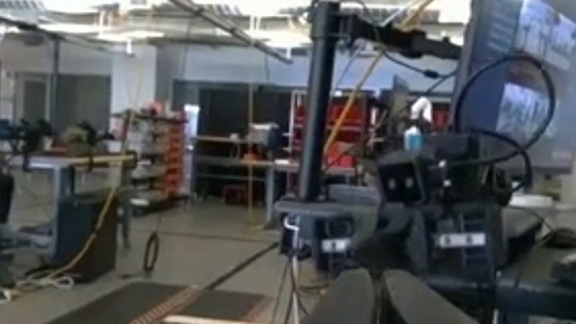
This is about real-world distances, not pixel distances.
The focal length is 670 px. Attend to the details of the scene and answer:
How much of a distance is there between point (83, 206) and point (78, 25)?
2015mm

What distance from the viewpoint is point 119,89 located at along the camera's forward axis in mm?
6335

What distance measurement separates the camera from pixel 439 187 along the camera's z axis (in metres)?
0.612

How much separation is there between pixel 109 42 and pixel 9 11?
2.946 ft

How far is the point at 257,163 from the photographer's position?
620.8cm

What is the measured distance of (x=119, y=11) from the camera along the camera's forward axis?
6141 millimetres

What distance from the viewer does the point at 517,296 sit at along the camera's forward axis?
131.5 cm

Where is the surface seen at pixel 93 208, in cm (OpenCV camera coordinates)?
(-147.7, 35.5, 511.6)

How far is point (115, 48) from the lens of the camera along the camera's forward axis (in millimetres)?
6336

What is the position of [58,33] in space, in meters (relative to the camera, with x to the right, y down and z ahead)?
(-2.080, -1.162, 6.163)

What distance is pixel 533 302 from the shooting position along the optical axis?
1299mm

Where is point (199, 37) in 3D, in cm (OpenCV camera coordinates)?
(-80.8, -114.6, 623.6)

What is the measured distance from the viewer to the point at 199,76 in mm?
6366

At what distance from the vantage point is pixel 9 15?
6.111 meters
